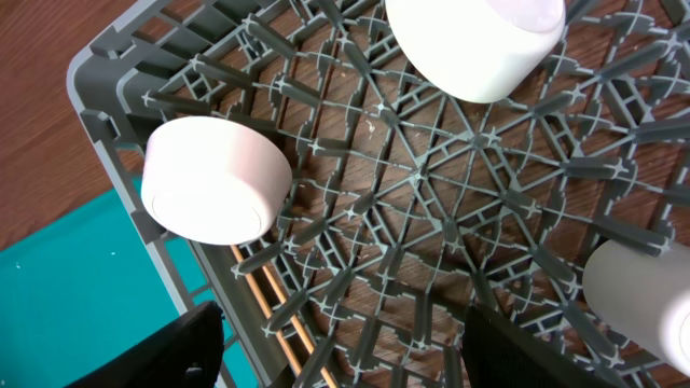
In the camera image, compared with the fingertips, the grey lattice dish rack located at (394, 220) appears higher.
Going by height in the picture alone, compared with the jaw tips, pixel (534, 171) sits higher.
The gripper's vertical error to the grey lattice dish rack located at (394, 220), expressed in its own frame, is 87 mm down.
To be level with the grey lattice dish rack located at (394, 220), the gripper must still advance 213 mm.
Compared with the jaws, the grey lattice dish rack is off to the right.
